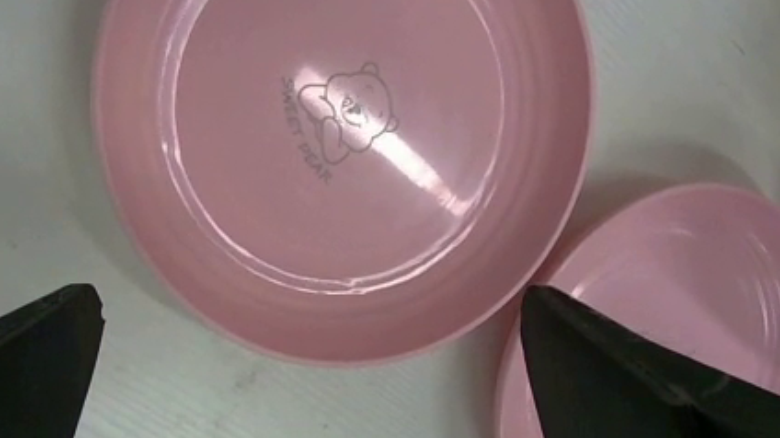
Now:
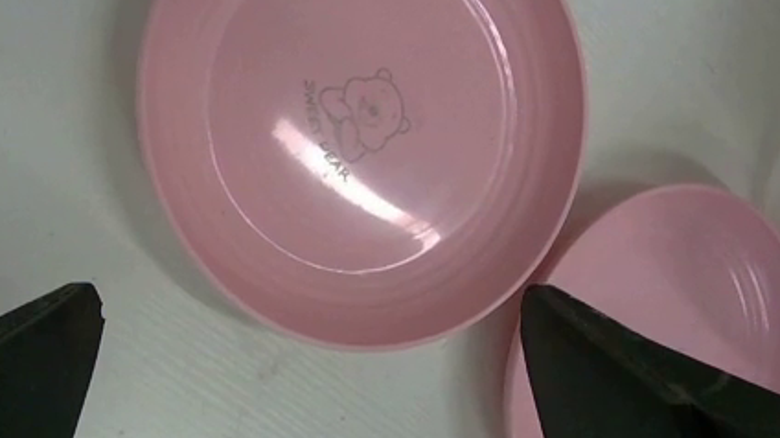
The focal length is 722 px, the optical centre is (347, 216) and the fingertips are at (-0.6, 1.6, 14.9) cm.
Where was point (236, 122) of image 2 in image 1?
[205, 124]
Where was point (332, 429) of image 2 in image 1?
out of view
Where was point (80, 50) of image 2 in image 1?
[36, 50]
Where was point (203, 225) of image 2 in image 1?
[169, 237]
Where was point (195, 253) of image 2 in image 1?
[158, 270]
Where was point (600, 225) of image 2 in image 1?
[609, 226]
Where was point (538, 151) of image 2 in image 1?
[539, 150]
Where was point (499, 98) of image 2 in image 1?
[498, 91]
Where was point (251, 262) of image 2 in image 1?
[222, 273]
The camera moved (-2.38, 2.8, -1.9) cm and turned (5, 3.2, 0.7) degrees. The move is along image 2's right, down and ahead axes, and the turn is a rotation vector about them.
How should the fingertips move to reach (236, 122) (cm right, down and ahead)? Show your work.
In image 1: (205, 124)
Lens distortion: small
Without the rotation = (205, 124) rotated by (-5, -3.2, -0.7) degrees = (163, 189)
Parallax in x = 163 − 236 = -73 px
Pixels from centre = 163 − 347 = -184 px
Depth = (focal length × move right − pixels from centre × move ahead) ÷ parallax = (722 × (-2.38) − (-184) × (-1.9)) ÷ (-73) = (-1718.36 − 349.6) ÷ (-73) = -2067.96 ÷ (-73) = 28.3 cm
Right of the camera = (x − centre x) × depth ÷ focal length = (236 − 347) × 28.3 ÷ 722 = -4.4 cm
Down from the camera = (y − centre y) × depth ÷ focal length = (122 − 216) × 28.3 ÷ 722 = -3.7 cm
From the fingertips = (right, down, depth) − fingertips = (-4.4, -3.7, 28.3) − (-0.6, 1.6, 14.9) = (-3.8, -5.3, 13.4) cm
Would the fingertips close on that exact spot? no
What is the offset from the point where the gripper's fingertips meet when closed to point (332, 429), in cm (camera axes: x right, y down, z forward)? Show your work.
In image 1: out of view, so can't triangulate
Estimated depth ≈ 31.8 cm
Right of the camera = (x − centre x) × depth ÷ focal length = (332 − 347) × 31.8 ÷ 722 = -0.7 cm
Down from the camera = (y − centre y) × depth ÷ focal length = (429 − 216) × 31.8 ÷ 722 = 9.4 cm
From the fingertips = (right, down, depth) − fingertips = (-0.7, 9.4, 31.8) − (-0.6, 1.6, 14.9) = (-0.1, 7.8, 16.9) cm
Would the fingertips close on that exact spot? no
